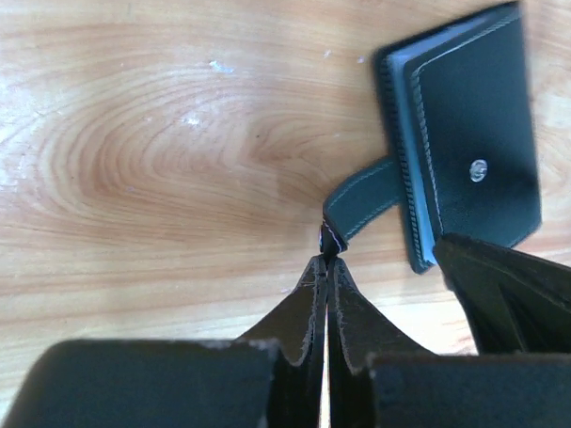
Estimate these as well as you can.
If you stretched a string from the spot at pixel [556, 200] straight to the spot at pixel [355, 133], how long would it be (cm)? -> 15.8 cm
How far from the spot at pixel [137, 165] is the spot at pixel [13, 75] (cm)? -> 3.6 cm
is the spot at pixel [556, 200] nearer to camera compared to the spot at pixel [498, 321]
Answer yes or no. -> no
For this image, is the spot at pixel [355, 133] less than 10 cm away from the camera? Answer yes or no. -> no
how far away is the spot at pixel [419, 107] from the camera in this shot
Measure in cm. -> 14.4 cm
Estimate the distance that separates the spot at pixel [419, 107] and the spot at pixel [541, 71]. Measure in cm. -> 9.8 cm
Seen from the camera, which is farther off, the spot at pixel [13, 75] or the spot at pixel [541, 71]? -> the spot at pixel [541, 71]
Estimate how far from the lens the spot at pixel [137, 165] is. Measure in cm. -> 12.7 cm
